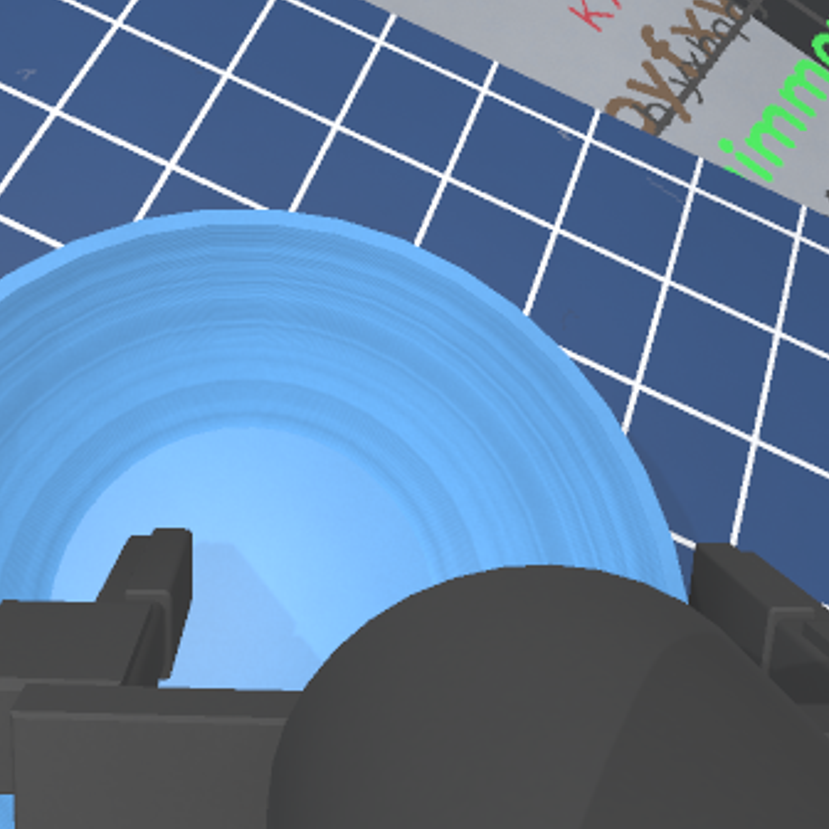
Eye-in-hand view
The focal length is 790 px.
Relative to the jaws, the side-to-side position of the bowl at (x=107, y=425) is 6.0 centimetres to the left.
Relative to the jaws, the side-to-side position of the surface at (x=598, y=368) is 4.2 centimetres to the right.
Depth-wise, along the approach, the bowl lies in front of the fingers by 1.2 centimetres.
